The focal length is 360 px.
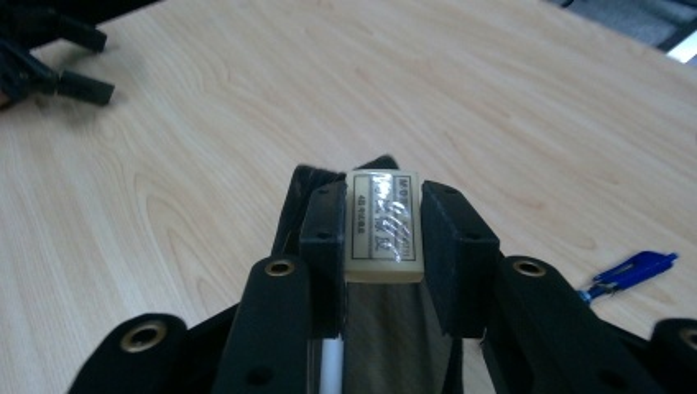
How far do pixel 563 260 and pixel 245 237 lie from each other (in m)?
0.221

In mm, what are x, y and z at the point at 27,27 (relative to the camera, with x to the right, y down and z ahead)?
(-299, -160, 332)

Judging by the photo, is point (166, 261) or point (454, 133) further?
point (454, 133)

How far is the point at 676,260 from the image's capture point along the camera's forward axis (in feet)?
0.781

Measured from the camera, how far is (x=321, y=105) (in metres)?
0.331

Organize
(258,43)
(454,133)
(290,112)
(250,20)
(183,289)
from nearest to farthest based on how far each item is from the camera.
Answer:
(183,289)
(454,133)
(290,112)
(258,43)
(250,20)

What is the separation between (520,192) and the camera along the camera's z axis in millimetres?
271

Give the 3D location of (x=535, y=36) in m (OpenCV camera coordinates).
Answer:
(0.202, -0.173, 0.381)

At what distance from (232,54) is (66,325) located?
28.6cm

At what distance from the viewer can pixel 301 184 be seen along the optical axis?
202 mm

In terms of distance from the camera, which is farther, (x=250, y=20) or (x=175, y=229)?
(x=250, y=20)

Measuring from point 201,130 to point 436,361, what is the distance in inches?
10.43

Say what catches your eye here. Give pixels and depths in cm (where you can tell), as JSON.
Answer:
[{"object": "blue pen", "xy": [628, 274], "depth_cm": 22.4}, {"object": "small white eraser", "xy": [383, 233]}]

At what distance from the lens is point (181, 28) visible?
41.2 cm

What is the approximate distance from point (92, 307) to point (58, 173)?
0.448ft

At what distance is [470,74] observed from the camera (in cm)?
35.0

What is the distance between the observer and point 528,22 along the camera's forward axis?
39.7 cm

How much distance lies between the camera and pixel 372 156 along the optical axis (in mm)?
295
